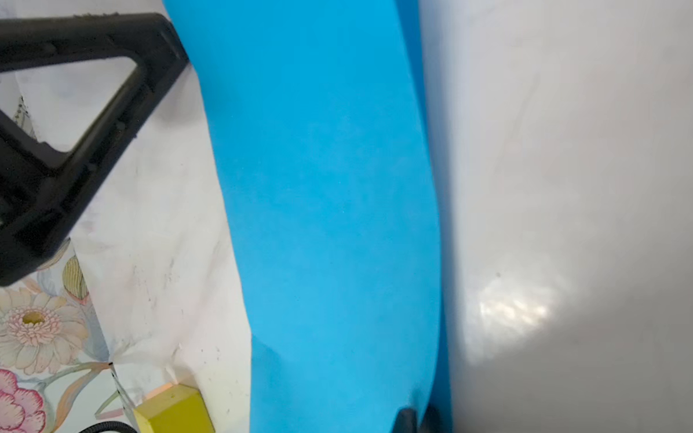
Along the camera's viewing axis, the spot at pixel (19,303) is 65 centimetres out.
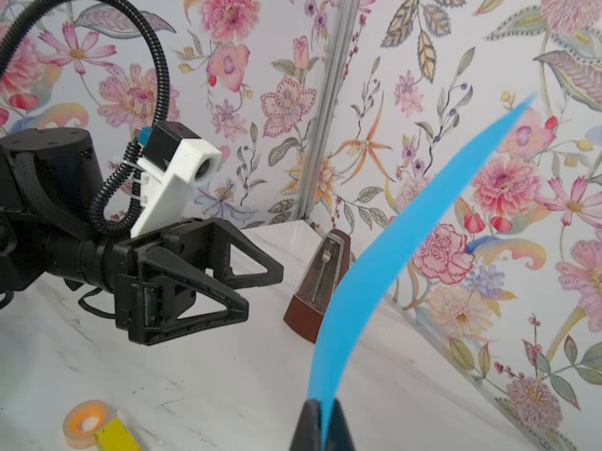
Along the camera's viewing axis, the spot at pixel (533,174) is 56 centimetres out.
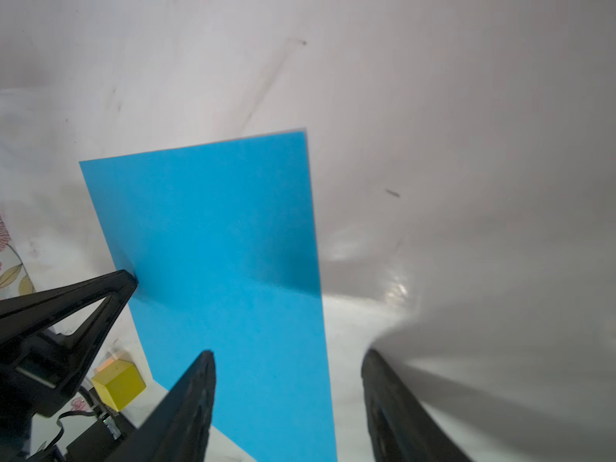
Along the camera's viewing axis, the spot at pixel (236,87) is 8 centimetres out.
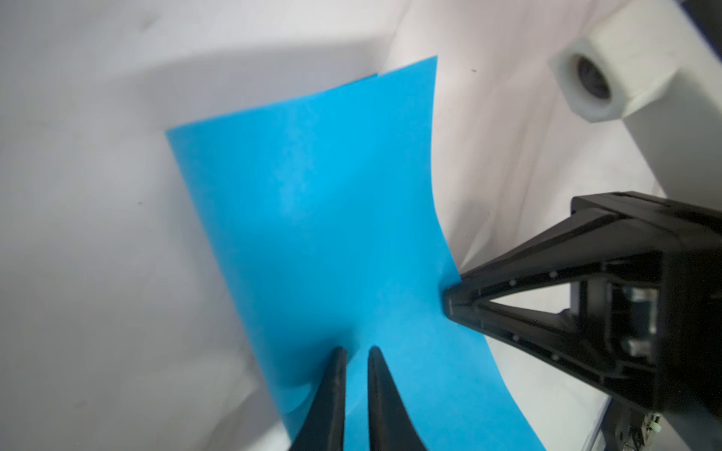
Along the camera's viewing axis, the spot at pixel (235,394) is 9 centimetres out.
